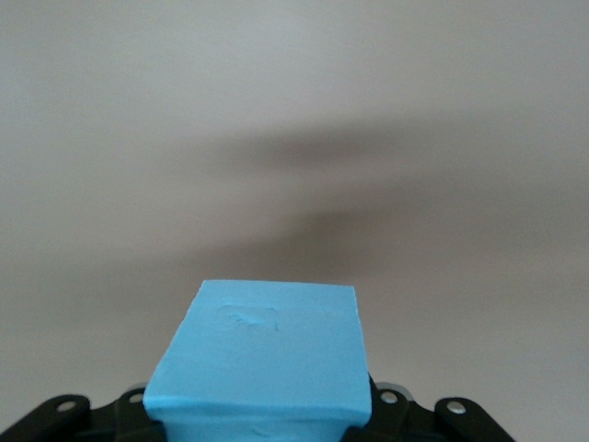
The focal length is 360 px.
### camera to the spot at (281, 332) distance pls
Estimated at 12.0 cm.

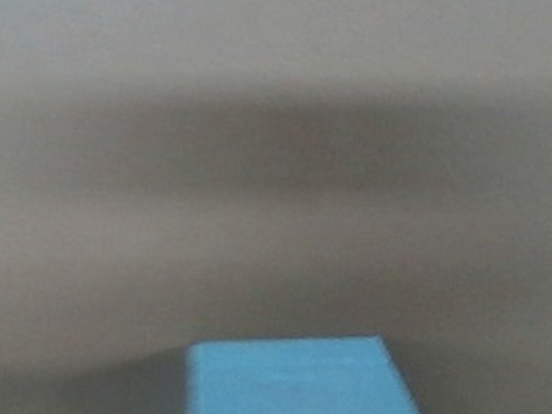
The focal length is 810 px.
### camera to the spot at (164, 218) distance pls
Estimated at 24.3 cm.

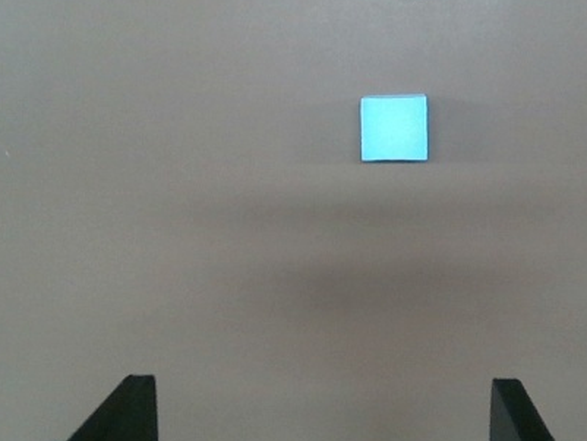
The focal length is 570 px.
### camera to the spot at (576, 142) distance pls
Estimated at 54.3 cm.

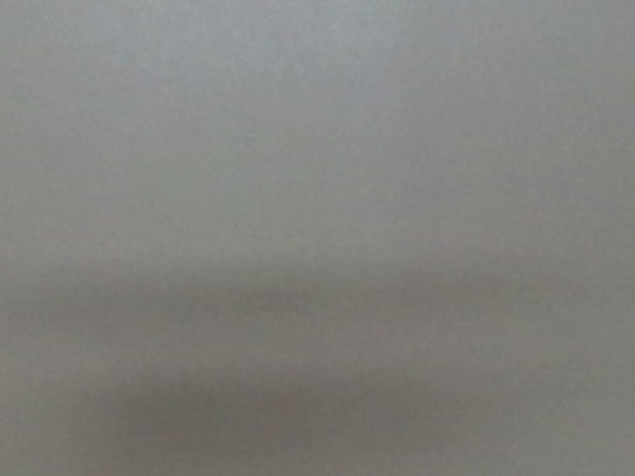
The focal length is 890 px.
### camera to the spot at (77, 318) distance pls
Estimated at 58.3 cm.

